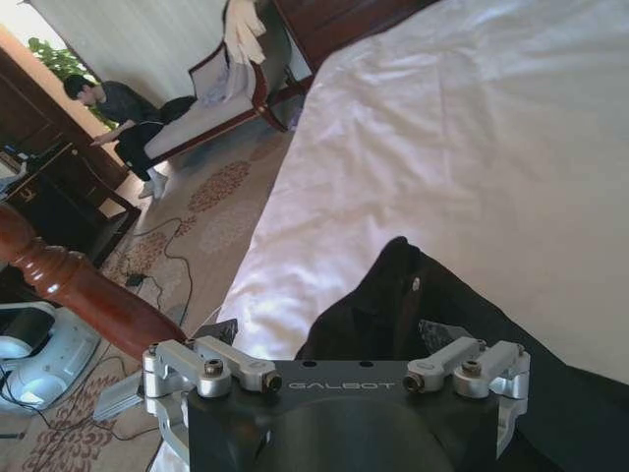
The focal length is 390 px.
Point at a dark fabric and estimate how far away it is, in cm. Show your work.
Location: (134, 138)
Edges: (131, 169), (142, 124)
Apparent span = sqrt((142 - 131)^2 + (169 - 124)^2) = 46 px
Physical span: about 42.9 cm
Depth = focal length * physical span / apparent span = 390 * 42.9 / 46 = 363.7 cm
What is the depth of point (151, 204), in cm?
350.4
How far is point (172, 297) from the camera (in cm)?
212.7
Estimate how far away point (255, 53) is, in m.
2.567
